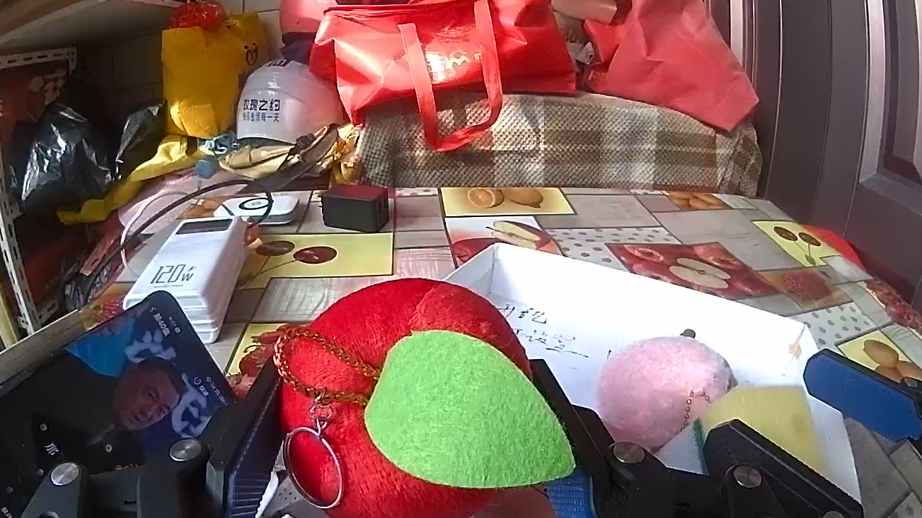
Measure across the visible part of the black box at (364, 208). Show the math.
Physical size ≈ 7.2 cm
Edge pixels: (322, 207), (389, 209)
Size in the image = sqrt((389 - 322)^2 + (209 - 207)^2) = 67 px
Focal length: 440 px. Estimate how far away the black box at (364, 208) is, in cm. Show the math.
Distance = focal length * physical size / size in the image = 440 * 7.2 / 67 = 47.3 cm
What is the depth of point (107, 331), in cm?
16.9
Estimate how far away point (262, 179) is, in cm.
70.6
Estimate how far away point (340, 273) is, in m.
0.369
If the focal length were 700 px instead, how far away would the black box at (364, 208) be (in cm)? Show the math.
Distance = focal length * physical size / size in the image = 700 * 7.2 / 67 = 75.2 cm
